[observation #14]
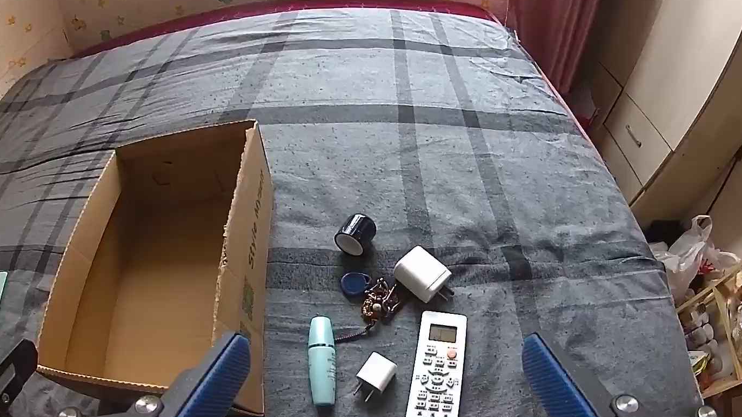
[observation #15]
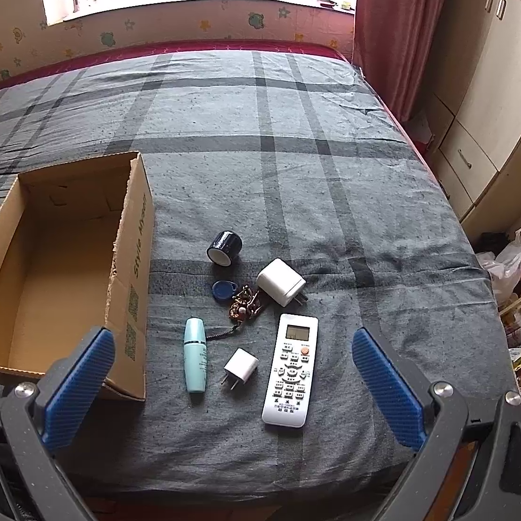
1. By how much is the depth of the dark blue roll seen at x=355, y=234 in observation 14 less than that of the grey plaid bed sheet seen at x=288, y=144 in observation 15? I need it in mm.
194 millimetres
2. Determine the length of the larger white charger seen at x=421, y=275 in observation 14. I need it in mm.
69 millimetres
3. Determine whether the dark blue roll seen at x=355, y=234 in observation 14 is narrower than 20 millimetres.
No
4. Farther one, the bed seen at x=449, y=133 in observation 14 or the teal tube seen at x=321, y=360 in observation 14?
The bed
